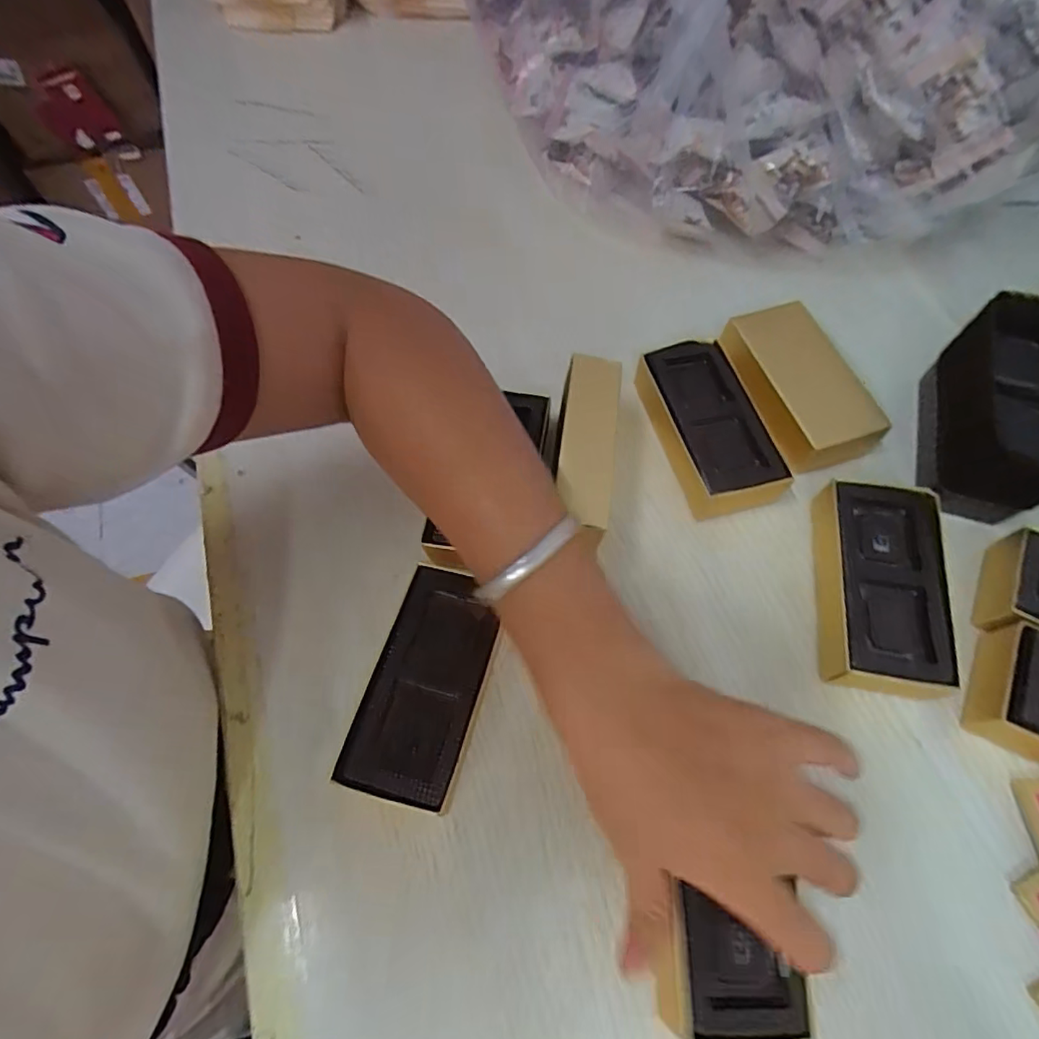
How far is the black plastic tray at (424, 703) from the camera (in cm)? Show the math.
Edge pixels: (460, 575), (385, 800)
Actual size ≈ 12.6 cm
Size in pixels = √((460 - 385)² + (800 - 575)²) = 237 px
Focal length ≈ 550 px
Distance from the camera = focal length × actual size / size in pixels = 550 × 12.6 / 237 = 29.2 cm
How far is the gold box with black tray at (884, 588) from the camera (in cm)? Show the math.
Edge pixels: (880, 485), (891, 694)
Actual size ≈ 11.8 cm
Size in pixels = √((891 - 880)² + (694 - 485)²) = 209 px
Distance from the camera = focal length × actual size / size in pixels = 550 × 11.8 / 209 = 31.1 cm
